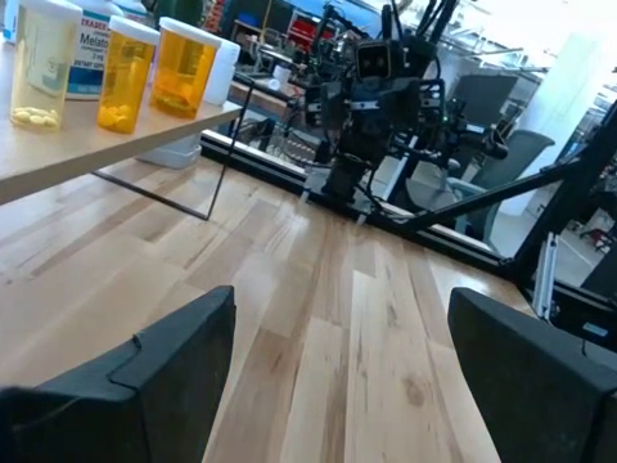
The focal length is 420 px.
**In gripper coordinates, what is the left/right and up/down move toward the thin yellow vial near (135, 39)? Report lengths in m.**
0.109m left, 0.079m up.

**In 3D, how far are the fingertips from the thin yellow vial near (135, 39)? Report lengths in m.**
Roughly 0.204m.

